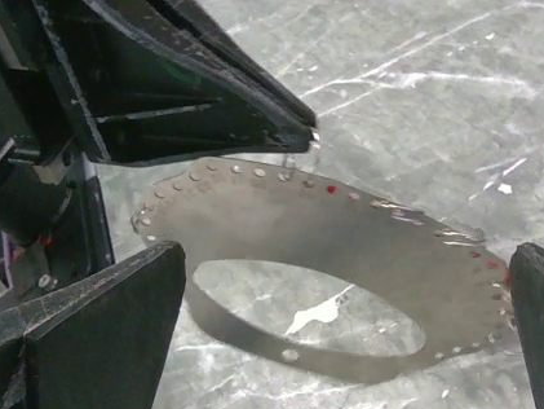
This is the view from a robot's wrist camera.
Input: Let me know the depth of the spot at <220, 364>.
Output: It's roughly 0.351 m from the lens.
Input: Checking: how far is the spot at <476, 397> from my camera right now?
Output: It's about 0.257 m away.
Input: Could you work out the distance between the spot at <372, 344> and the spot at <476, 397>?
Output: Roughly 0.063 m in a straight line.
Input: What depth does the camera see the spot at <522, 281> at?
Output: I'd say 0.127 m.
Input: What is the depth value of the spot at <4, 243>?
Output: It's roughly 0.526 m from the lens.
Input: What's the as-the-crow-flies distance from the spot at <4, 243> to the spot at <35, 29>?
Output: Looks like 0.380 m.
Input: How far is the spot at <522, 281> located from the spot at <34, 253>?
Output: 0.445 m
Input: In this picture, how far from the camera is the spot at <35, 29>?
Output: I'd say 0.189 m.
